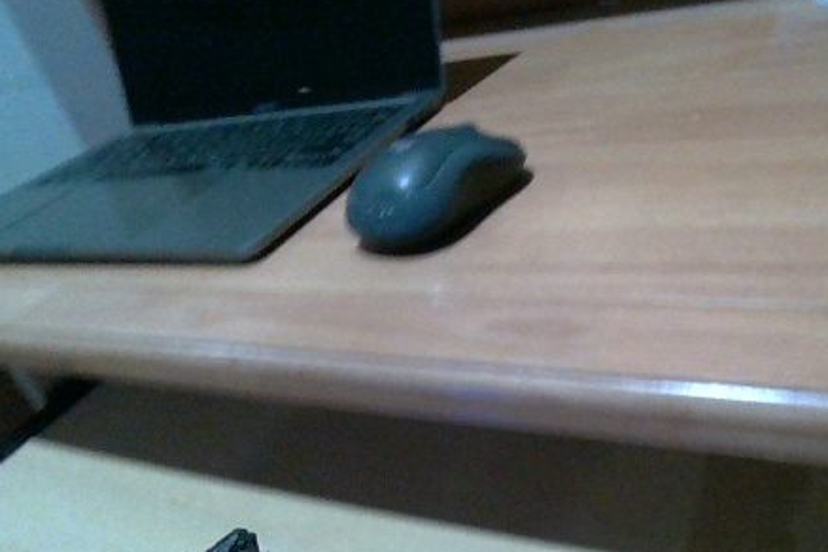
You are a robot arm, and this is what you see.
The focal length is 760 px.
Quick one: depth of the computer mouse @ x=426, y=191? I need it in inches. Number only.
12.6
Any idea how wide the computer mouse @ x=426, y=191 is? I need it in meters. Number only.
0.049
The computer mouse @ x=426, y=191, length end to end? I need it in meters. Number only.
0.077
